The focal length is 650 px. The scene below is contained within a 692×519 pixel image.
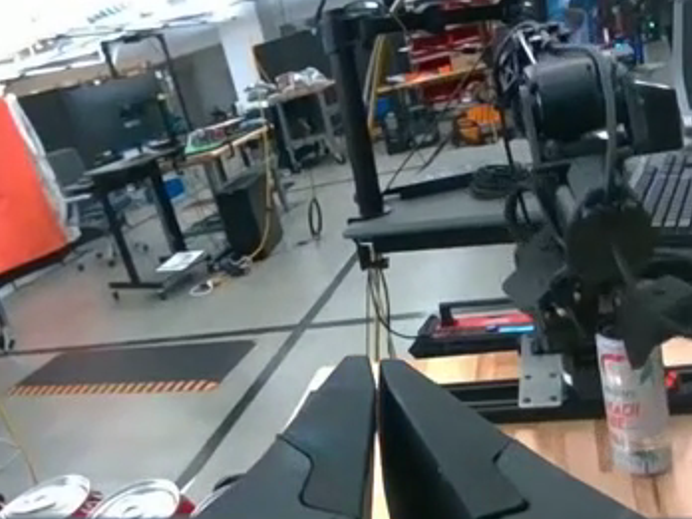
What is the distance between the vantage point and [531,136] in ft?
1.672

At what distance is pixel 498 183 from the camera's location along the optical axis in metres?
1.209

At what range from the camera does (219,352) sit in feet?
10.698

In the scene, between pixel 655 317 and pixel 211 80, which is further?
pixel 211 80

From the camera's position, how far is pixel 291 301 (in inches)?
145.53

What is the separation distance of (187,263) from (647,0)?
11.437 ft

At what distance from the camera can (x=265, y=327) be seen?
3.429 m

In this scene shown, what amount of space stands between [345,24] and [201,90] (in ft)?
14.673

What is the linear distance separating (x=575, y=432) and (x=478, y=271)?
2.619m

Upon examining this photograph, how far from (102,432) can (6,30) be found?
145.73 inches

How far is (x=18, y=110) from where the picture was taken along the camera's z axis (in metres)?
4.990

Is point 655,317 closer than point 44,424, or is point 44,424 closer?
point 655,317

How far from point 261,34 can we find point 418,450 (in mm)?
5811

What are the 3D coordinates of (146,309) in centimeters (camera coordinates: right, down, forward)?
(-131.8, 32.9, 417.3)

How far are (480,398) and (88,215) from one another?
523.1 cm

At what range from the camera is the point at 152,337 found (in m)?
3.682

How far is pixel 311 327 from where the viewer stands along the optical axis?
10.823 ft

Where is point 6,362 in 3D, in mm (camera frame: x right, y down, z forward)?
(-2076, 634, 3817)

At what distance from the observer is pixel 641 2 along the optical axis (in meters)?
4.283

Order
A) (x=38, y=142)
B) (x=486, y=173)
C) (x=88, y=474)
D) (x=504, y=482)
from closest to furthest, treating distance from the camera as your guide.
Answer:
1. (x=504, y=482)
2. (x=486, y=173)
3. (x=88, y=474)
4. (x=38, y=142)

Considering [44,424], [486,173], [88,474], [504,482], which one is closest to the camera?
[504,482]

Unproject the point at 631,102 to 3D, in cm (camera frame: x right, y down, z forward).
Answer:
(21.2, -11.7, 49.2)

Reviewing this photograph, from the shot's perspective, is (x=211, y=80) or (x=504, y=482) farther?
(x=211, y=80)
